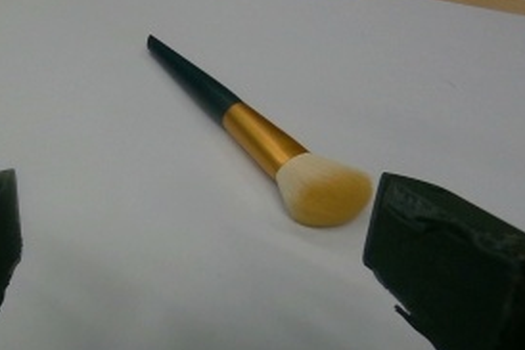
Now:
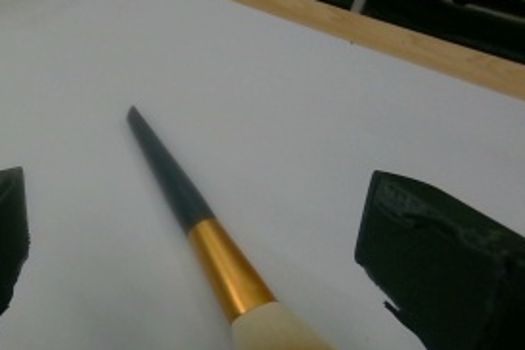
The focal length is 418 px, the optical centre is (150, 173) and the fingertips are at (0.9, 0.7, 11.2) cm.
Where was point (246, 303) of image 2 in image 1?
[282, 156]
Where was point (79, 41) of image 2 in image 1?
out of view
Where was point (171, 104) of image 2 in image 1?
[184, 33]
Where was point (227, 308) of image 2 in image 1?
[267, 166]
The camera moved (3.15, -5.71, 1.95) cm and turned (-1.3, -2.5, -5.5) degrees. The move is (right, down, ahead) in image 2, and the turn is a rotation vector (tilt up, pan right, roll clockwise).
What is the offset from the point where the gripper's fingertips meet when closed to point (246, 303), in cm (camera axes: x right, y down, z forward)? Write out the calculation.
Match in image 1: (282, 156)
Lens distortion: small
Corrected for the turn = (282, 156) rotated by (1.3, 2.5, 5.5) degrees = (304, 160)
Shift in y = 160 − 303 = -143 px
Pixels from centre = 160 − 173 = -13 px
Depth = (focal length × move down − pixels from centre × move ahead) ÷ shift = (418 × (-5.71) − (-13) × 1.95) ÷ (-143) = (-2386.78 − (-25.35)) ÷ (-143) = -2361.43 ÷ (-143) = 16.5 cm
Right of the camera = (x − centre x) × depth ÷ focal length = (246 − 150) × 16.5 ÷ 418 = 3.8 cm
Down from the camera = (y − centre y) × depth ÷ focal length = (303 − 173) × 16.5 ÷ 418 = 5.1 cm
From the fingertips = (right, down, depth) − fingertips = (3.8, 5.1, 16.5) − (0.9, 0.7, 11.2) = (2.9, 4.4, 5.3) cm
Is that point where the fingertips would close? no
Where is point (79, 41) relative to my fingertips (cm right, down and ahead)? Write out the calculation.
Match in image 1: out of view, so can't triangulate
Depth ≈ 32.4 cm
Right of the camera = (x − centre x) × depth ÷ focal length = (79 − 150) × 32.4 ÷ 418 = -5.5 cm
Down from the camera = (y − centre y) × depth ÷ focal length = (41 − 173) × 32.4 ÷ 418 = -10.2 cm
From the fingertips = (right, down, depth) − fingertips = (-5.5, -10.2, 32.4) − (0.9, 0.7, 11.2) = (-6.4, -10.9, 21.2) cm
Is that point where the fingertips would close? no
